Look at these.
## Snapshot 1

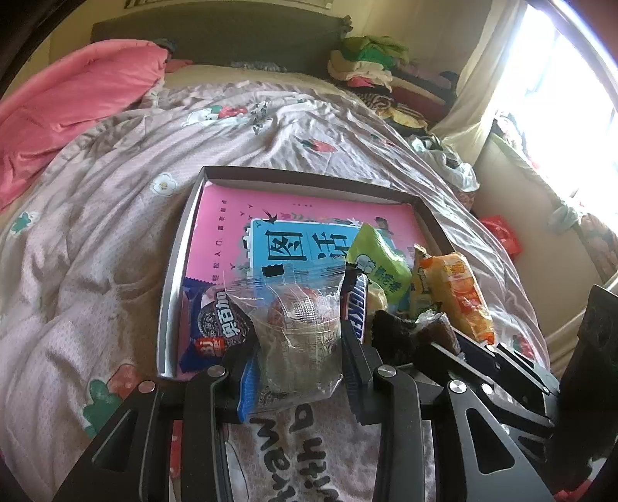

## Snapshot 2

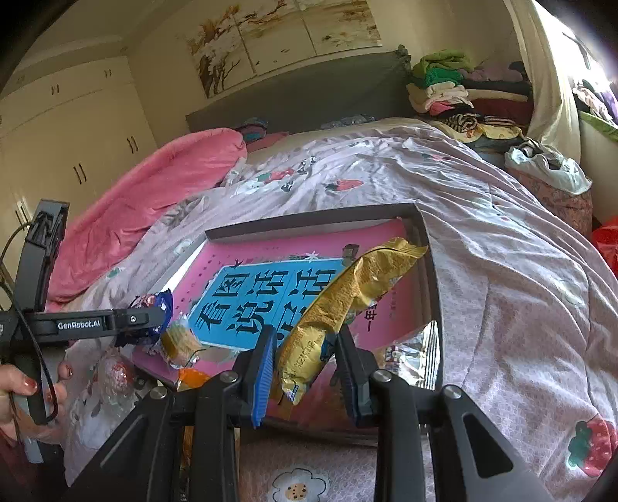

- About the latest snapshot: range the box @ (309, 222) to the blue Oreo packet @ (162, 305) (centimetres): 19.3
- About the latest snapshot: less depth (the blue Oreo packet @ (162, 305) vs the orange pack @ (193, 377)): orange pack
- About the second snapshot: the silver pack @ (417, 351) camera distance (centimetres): 10.4
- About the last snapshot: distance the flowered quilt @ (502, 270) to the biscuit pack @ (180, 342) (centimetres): 27.9
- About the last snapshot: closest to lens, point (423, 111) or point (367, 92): point (423, 111)
